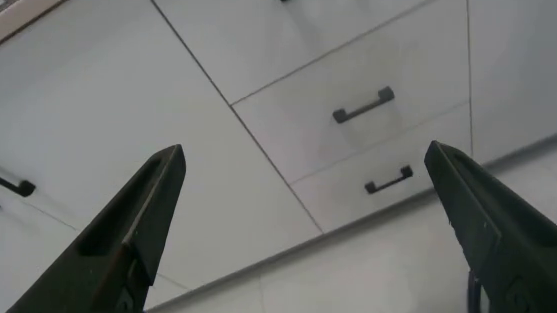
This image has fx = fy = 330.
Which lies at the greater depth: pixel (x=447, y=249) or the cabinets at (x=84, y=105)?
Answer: Pixel (x=447, y=249).
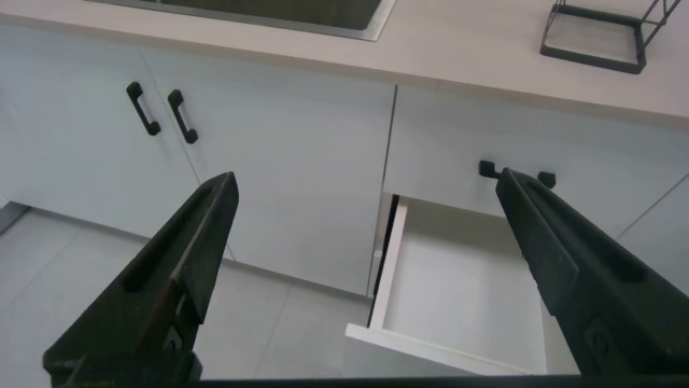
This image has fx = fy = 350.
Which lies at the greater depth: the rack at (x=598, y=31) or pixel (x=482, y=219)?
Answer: Pixel (x=482, y=219).
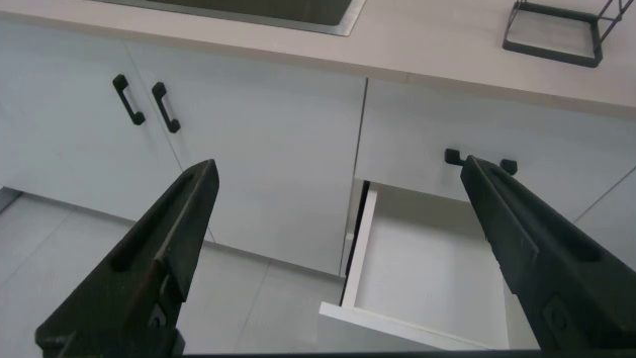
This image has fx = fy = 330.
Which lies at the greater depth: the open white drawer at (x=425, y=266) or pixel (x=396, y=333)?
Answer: The open white drawer at (x=425, y=266).
